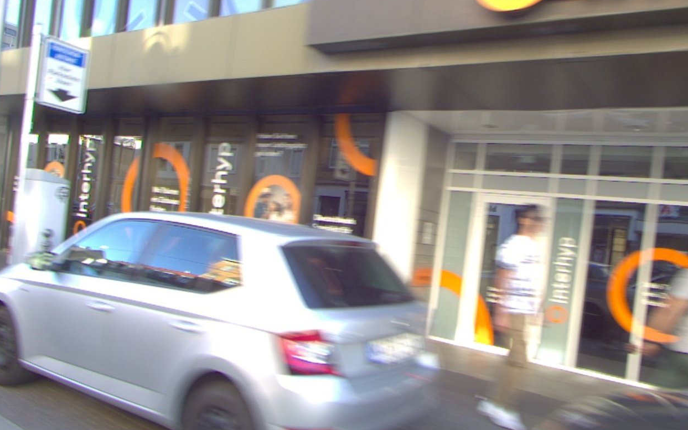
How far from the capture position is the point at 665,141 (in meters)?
6.39

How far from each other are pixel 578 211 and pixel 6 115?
12.5 metres

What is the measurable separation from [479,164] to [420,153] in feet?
7.34

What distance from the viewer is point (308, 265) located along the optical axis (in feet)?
10.1

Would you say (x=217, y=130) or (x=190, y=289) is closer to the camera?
(x=190, y=289)

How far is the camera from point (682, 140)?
6.29 m

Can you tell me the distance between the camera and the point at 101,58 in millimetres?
8449

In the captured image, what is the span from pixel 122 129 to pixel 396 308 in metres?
9.58

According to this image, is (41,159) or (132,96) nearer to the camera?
(132,96)

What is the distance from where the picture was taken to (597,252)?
17.7 metres

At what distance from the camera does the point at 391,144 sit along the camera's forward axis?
708 centimetres

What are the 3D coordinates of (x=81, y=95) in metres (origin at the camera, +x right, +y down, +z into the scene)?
(-3.08, -1.35, 6.90)

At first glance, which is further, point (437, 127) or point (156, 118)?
point (156, 118)

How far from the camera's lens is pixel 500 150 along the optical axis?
26.3 feet

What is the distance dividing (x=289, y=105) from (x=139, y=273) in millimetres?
4586

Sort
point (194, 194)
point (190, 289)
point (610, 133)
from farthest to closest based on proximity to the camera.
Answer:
1. point (194, 194)
2. point (610, 133)
3. point (190, 289)

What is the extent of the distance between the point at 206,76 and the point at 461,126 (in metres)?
3.32

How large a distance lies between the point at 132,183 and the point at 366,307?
8.54 meters

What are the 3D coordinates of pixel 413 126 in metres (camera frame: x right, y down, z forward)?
(0.93, -1.12, 7.26)

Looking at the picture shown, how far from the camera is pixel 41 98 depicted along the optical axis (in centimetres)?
658

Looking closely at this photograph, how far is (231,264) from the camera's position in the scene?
10.5 feet

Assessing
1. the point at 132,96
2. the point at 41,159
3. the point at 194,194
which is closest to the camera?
the point at 132,96

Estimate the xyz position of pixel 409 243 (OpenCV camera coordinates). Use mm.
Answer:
(905, 381, 7460)
